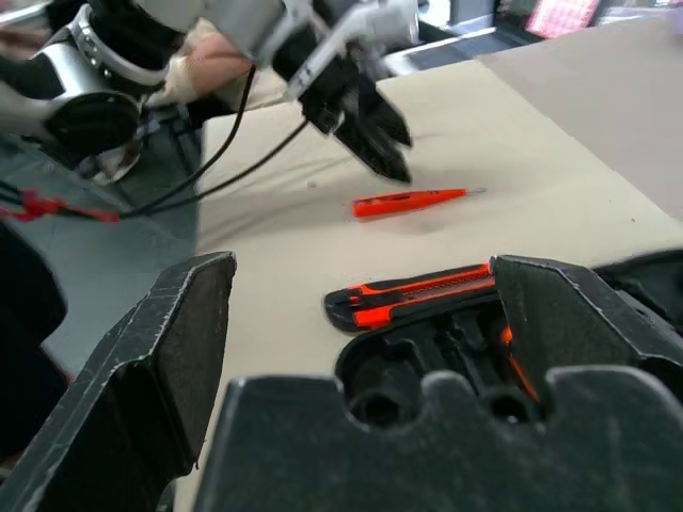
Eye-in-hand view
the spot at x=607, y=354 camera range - 2.4in
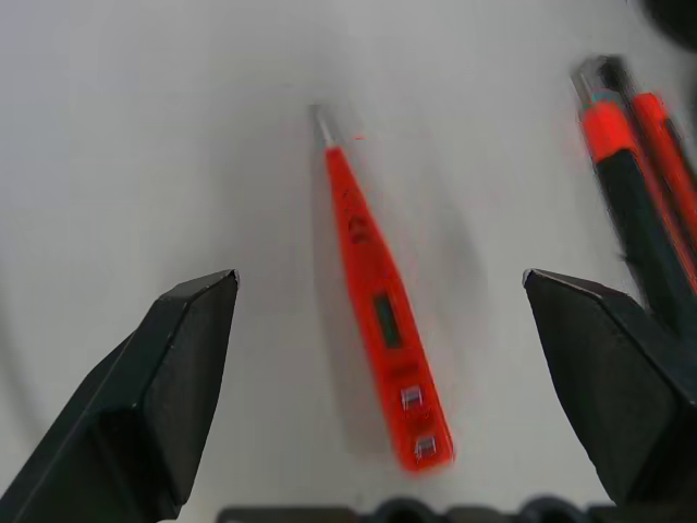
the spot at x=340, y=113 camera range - 6.1in
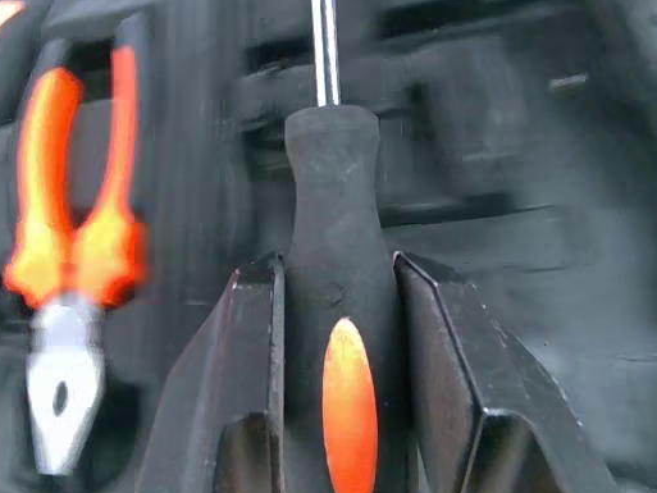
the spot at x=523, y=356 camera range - 2.6in
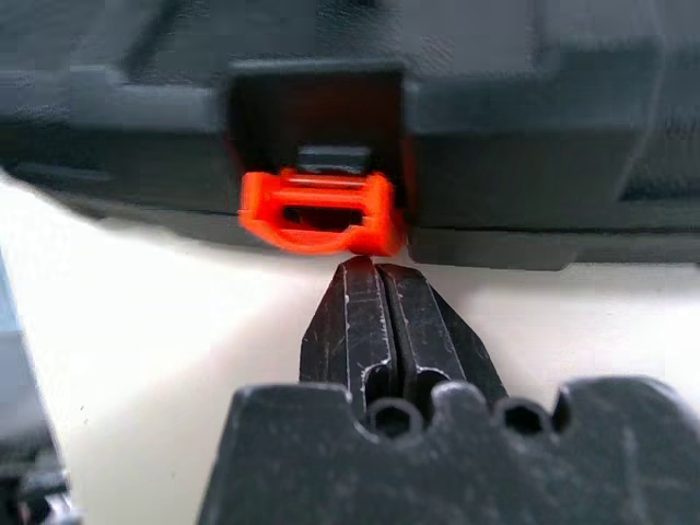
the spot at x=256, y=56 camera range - 3.0in
